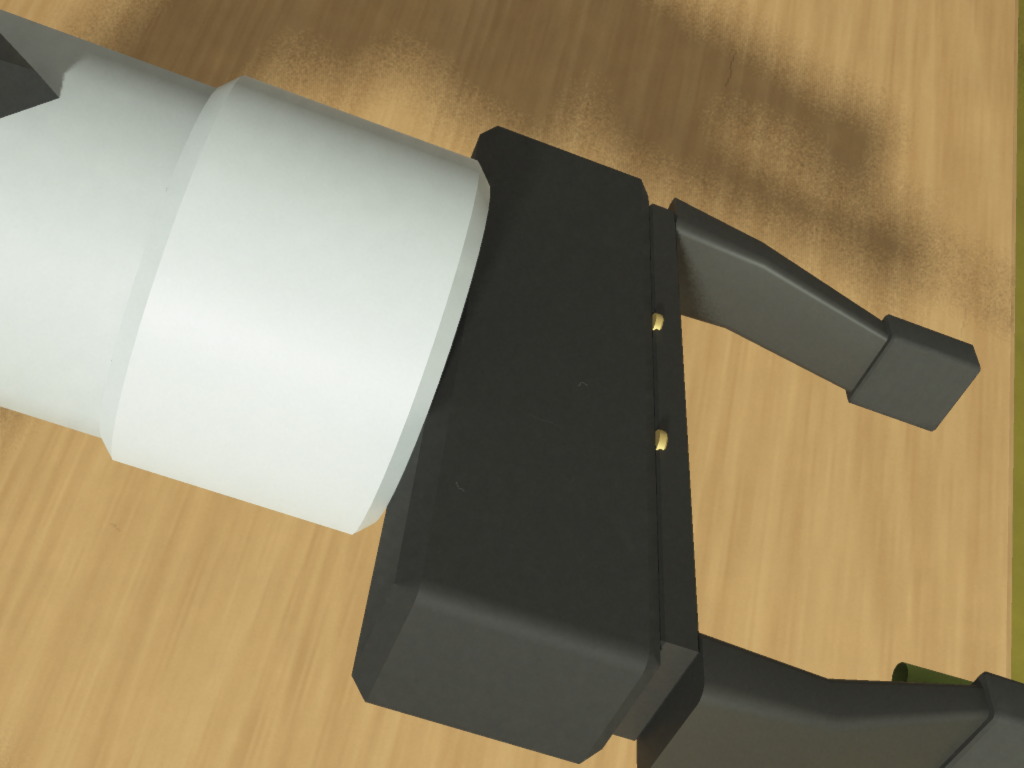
Of the spot at column 1021, row 723 and the spot at column 937, row 387, which sits deeper in the scene?
spot at column 937, row 387

What's the distance from my viewpoint to the spot at column 904, row 371 in centimeters? Number only.
28.1

Looking at this photo, would you say the spot at column 617, row 202 is nearer to the camera than the spot at column 943, row 310?
yep

Between the spot at column 513, row 686 and the spot at column 904, row 371, how far is it in centimeters? Number only.
13.8

From this vantage point, how far off is the spot at column 513, row 686 in centimeters? Number only.
18.1

So how far away from us is the spot at column 825, row 376 in this picture in centimeters? Number only.
28.8

